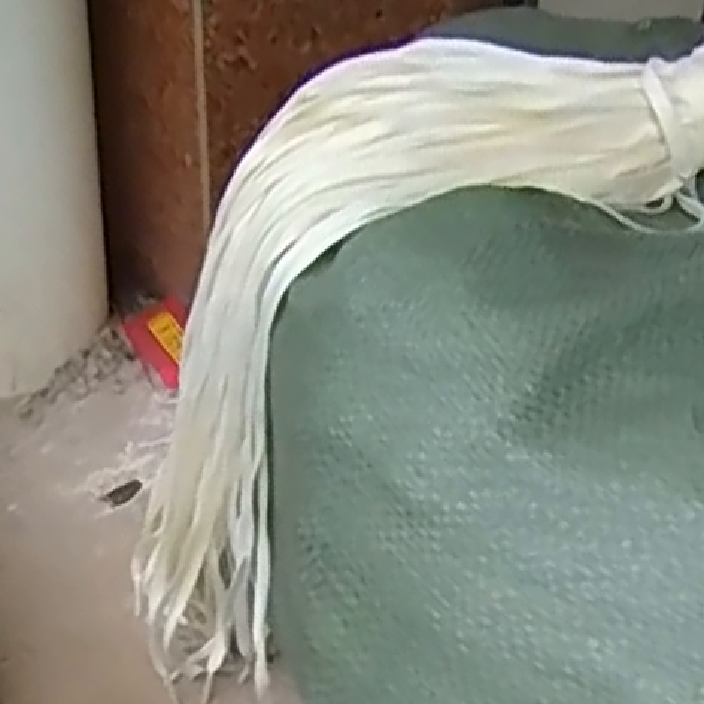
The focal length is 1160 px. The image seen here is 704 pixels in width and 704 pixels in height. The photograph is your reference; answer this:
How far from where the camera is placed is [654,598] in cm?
35.2

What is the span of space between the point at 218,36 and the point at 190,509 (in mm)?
330

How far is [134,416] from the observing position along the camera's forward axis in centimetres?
83.6

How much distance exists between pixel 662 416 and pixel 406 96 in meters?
0.247

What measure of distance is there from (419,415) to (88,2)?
1.765 ft

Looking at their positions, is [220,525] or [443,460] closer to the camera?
[443,460]

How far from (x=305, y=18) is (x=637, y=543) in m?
0.550

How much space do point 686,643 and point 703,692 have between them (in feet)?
0.050

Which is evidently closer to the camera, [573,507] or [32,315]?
[573,507]

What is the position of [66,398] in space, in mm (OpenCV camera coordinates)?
(-213, 35, 868)

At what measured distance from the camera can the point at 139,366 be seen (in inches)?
34.76

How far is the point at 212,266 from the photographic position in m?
0.583

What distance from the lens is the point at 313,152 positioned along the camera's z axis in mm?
543

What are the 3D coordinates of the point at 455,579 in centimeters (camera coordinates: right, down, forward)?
(3.4, 7.5, 37.6)

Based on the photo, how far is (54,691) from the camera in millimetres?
669

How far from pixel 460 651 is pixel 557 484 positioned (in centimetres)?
6.3

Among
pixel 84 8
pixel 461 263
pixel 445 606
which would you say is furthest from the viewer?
pixel 84 8

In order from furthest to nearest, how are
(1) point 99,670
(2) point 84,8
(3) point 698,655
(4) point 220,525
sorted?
(2) point 84,8 → (1) point 99,670 → (4) point 220,525 → (3) point 698,655

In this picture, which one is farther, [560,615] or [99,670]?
[99,670]

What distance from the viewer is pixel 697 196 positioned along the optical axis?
575mm

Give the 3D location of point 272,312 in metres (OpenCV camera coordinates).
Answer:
(-0.035, -0.017, 0.506)

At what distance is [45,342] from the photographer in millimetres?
899

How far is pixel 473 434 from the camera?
385mm
